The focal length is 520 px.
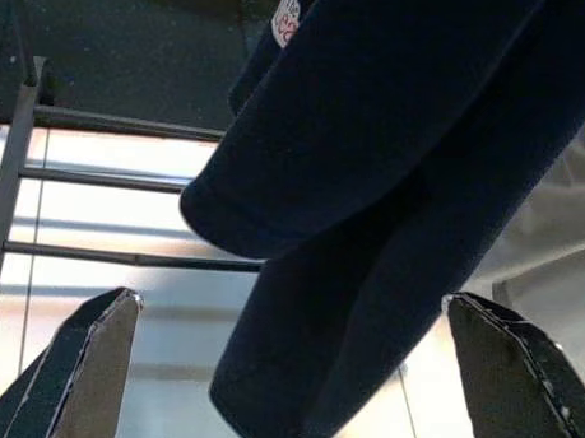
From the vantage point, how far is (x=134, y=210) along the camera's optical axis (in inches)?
33.24

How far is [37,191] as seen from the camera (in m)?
0.808

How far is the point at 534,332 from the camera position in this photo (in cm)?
8.7

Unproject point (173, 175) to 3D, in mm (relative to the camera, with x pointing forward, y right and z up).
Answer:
(913, -208, 77)

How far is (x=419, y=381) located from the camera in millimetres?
832

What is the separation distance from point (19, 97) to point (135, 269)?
31.0 centimetres

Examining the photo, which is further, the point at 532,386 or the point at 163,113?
the point at 163,113

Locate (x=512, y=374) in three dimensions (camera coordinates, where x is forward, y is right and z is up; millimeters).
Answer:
(86, 36, -25)

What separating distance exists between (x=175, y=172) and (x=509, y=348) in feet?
2.853

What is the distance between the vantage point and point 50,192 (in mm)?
815

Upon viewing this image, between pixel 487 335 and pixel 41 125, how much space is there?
91.8 centimetres

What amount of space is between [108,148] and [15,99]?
0.180 meters

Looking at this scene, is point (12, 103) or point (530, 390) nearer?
point (530, 390)

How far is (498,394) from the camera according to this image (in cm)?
9.2

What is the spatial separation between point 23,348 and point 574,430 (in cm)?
73.9

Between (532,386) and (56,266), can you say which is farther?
(56,266)

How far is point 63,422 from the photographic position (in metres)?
0.068

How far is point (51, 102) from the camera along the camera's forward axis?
2.912 ft

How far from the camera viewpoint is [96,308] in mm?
94

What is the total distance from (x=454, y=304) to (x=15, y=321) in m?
0.721

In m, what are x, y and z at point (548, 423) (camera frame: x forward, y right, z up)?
(0.075, 0.036, -0.029)
